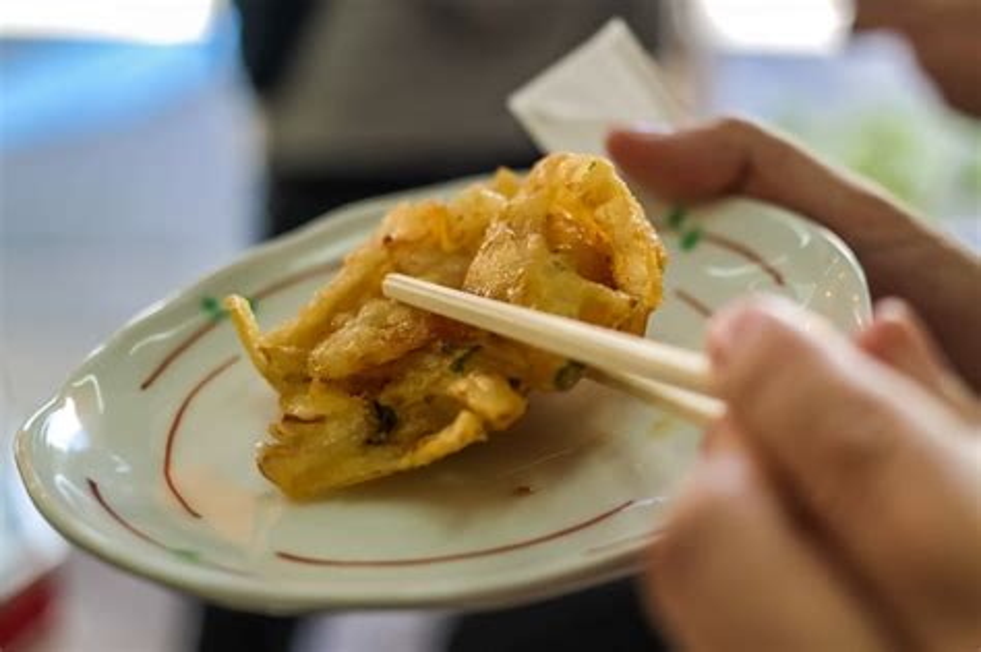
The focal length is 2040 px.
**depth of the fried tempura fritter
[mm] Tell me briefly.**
The depth is 407mm.

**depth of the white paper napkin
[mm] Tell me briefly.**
The depth is 538mm.

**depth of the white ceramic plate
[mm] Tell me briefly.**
The depth is 387mm.

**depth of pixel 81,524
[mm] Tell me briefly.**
The depth is 375mm.

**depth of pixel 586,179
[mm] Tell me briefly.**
The depth is 419mm.

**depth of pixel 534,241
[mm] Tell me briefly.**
The depth is 412mm.

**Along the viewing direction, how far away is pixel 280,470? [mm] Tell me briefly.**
The depth is 399mm.

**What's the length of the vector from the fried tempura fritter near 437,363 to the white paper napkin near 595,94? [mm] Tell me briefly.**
About 153mm apart.

